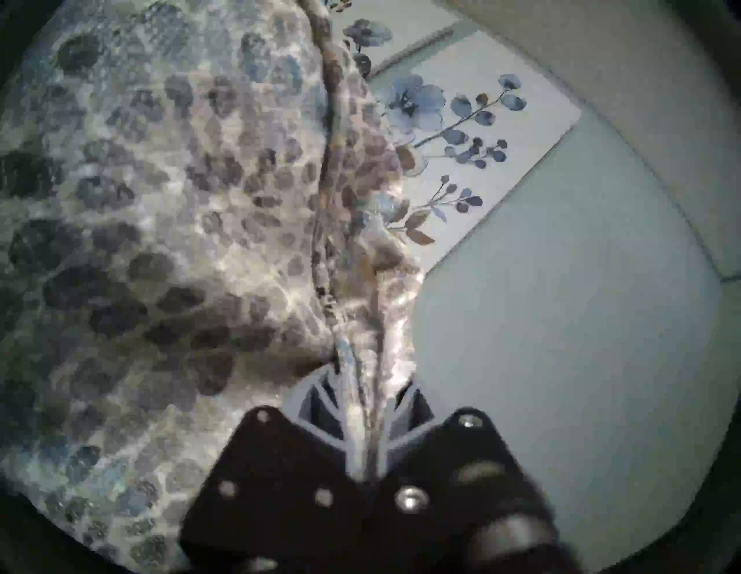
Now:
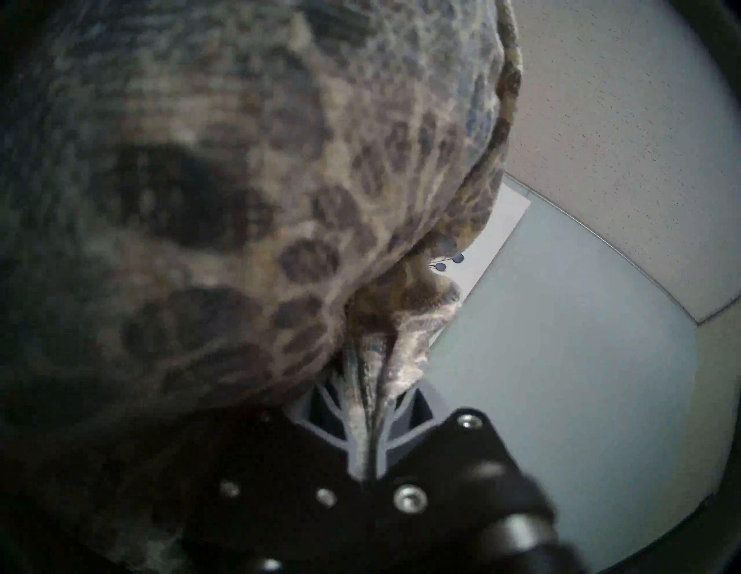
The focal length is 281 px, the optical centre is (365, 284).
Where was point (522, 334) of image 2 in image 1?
[553, 243]
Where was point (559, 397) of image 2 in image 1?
[577, 309]
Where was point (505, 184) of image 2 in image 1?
[559, 91]
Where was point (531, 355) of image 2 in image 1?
[558, 265]
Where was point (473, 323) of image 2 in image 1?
[506, 224]
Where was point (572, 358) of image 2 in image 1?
[597, 276]
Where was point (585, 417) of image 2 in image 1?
[599, 335]
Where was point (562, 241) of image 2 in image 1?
[609, 160]
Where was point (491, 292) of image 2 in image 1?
[529, 197]
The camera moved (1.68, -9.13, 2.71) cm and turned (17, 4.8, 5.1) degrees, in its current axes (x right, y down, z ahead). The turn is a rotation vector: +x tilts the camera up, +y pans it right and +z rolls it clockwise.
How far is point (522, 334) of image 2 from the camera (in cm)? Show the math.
Same point in image 1: (553, 243)
Lens distortion: too large to triangulate
Depth ≈ 96.8 cm
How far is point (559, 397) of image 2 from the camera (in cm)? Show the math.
Same point in image 1: (577, 309)
Lens distortion: too large to triangulate
Depth ≈ 87.5 cm
